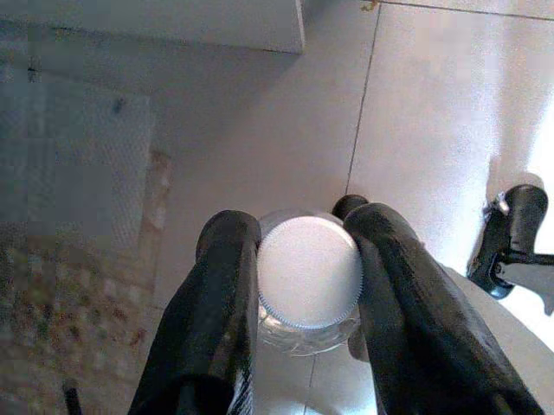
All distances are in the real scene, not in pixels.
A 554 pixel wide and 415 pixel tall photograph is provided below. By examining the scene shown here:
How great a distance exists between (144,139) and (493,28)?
0.588 metres

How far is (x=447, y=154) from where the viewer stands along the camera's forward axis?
1.873ft

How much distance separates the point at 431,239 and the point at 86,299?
664 millimetres

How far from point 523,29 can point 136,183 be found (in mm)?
673

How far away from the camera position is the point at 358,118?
577 millimetres

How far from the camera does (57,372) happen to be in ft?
2.455

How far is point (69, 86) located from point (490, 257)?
76.8cm

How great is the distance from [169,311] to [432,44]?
61.0 centimetres

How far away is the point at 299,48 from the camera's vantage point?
1.768 feet

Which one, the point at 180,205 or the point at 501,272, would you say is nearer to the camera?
the point at 501,272

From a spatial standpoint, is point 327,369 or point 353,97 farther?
point 327,369

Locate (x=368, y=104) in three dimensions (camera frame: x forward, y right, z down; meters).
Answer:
(0.572, 0.142, -0.170)

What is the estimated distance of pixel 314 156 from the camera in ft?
1.951

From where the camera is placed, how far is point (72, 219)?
2.188 ft

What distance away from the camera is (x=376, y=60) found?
560mm

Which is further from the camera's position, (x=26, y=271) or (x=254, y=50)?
(x=26, y=271)

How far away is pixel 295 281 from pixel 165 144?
580mm

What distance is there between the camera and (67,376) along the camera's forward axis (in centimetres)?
74.8

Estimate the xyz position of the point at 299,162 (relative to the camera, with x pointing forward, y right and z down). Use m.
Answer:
(0.599, 0.031, -0.079)

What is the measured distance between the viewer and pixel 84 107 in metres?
0.619

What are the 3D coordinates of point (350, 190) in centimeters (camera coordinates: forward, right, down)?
(59.8, 11.7, -3.1)
